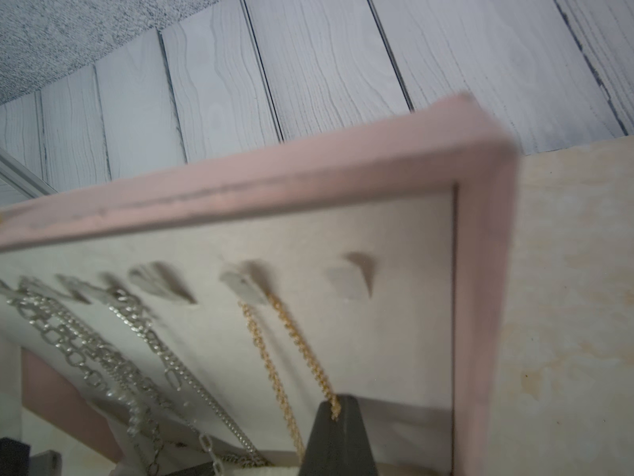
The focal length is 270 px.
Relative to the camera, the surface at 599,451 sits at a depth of 0.154 m.
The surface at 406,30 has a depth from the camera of 0.282 m.
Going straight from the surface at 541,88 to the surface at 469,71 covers 0.075 m.
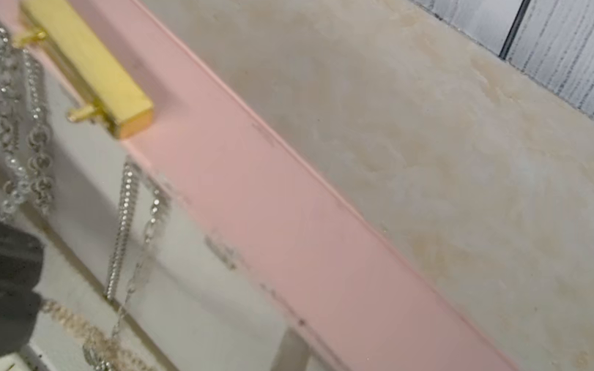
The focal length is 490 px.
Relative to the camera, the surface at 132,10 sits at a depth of 0.102 m.
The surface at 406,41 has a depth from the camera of 0.422 m.
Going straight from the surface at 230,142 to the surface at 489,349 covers 0.061 m.
